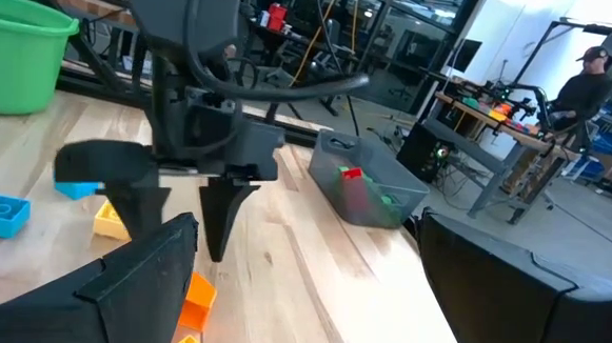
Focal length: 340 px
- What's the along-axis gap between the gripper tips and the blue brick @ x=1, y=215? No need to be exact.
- 17 centimetres.
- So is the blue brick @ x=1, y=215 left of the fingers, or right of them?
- Left.
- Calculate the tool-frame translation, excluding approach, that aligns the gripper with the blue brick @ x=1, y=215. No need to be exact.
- Left by 25 centimetres; down by 8 centimetres.
